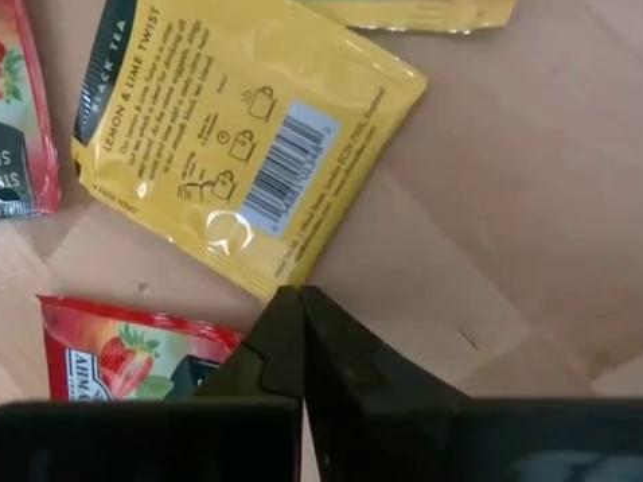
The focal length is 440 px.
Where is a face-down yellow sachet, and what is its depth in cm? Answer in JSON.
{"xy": [261, 278], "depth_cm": 11.1}
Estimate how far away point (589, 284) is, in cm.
9.0
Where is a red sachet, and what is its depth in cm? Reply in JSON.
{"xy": [135, 360], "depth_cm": 12.9}
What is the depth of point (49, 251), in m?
0.137
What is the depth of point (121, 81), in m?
0.111
